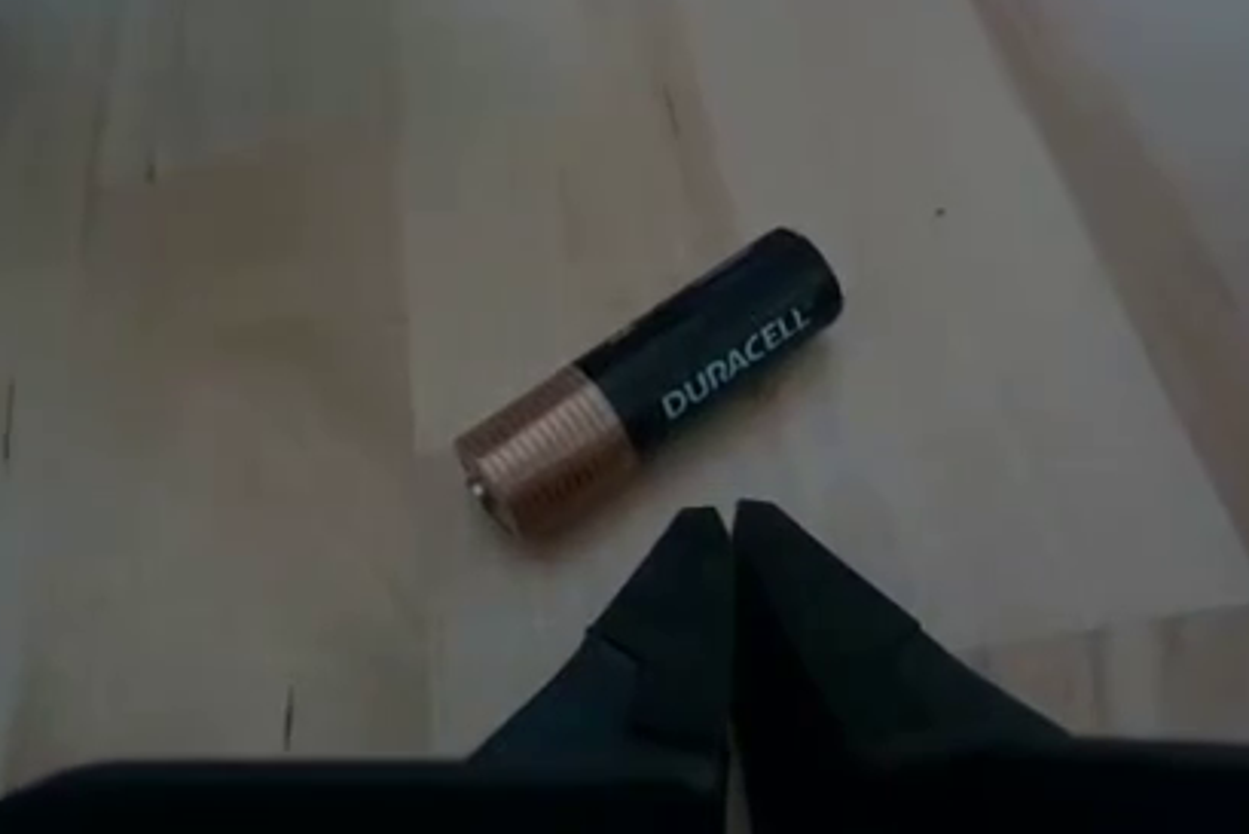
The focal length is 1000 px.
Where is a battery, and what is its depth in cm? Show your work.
Location: (554, 450)
Endpoints: (481, 501), (829, 269)
Apparent size = sqrt((829 - 481)**2 + (501 - 269)**2) = 418 px
True size ~ 4.8 cm
Depth = focal length * true size / apparent size = 1000 * 4.8 / 418 = 11.5 cm
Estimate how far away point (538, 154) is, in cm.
14.7
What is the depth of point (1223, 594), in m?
0.107
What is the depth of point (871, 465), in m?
0.118
